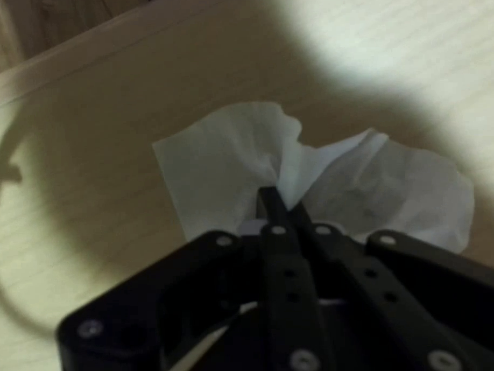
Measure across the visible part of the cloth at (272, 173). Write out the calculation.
Actual size ≈ 13.4 cm
Opposite edges: (160, 168), (471, 182)
Size in pixels = √((471 - 160)² + (182 - 168)²) = 311 px
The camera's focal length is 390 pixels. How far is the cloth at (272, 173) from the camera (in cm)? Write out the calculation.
Distance from the camera = focal length · actual size / size in pixels = 390 · 13.4 / 311 = 16.8 cm
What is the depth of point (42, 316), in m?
0.190
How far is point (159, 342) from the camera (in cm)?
8.9
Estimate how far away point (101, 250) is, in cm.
18.9
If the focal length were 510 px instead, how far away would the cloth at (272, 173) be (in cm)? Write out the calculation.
Distance from the camera = focal length · actual size / size in pixels = 510 · 13.4 / 311 = 22.0 cm
